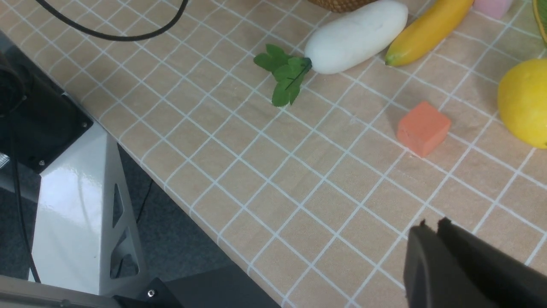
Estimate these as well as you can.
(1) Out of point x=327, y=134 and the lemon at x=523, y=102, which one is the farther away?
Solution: Point x=327, y=134 is more distant.
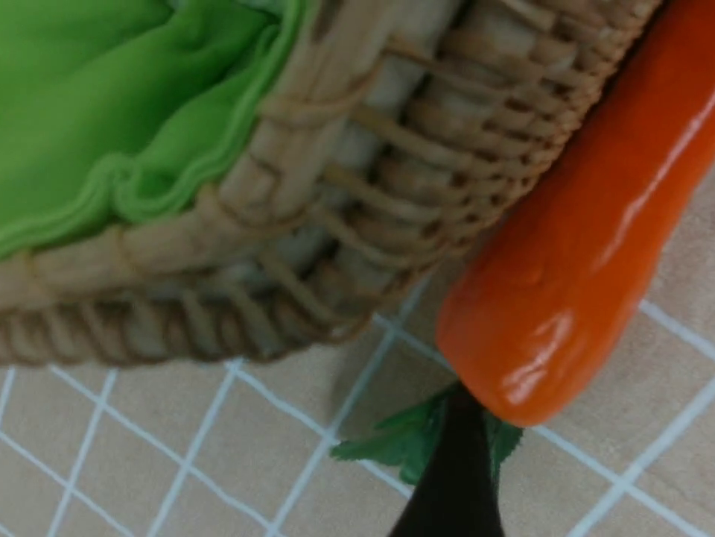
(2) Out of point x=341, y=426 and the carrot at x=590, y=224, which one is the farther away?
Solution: Point x=341, y=426 is more distant.
